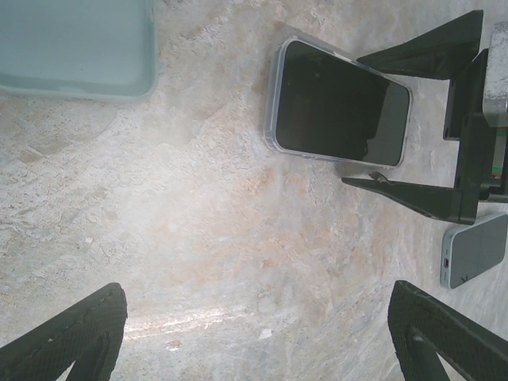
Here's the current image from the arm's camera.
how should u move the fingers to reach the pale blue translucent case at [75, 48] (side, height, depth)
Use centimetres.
Left: 8.6cm, up: 6.7cm, forward: 9.1cm

